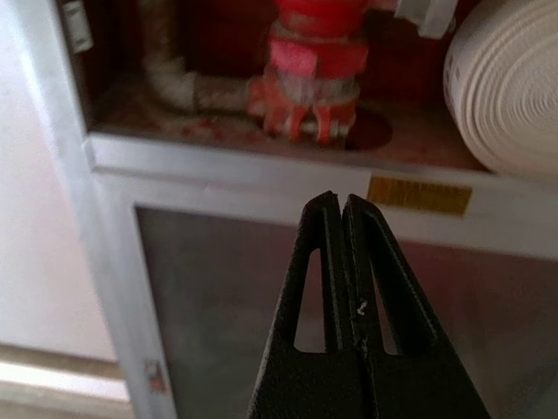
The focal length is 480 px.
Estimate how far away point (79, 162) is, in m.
0.471
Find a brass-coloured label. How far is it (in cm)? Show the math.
Pixel: (419, 194)
Endpoints: (367, 188), (471, 201)
Span in the image = √((471 − 367)² + (201 − 188)²) = 105 px
Real span ≈ 9.5 cm
Distance from the camera = focal length × real span ÷ span in the image = 480 × 9.5 ÷ 105 = 43.4 cm
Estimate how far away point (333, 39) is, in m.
0.418
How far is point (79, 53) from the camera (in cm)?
41.6
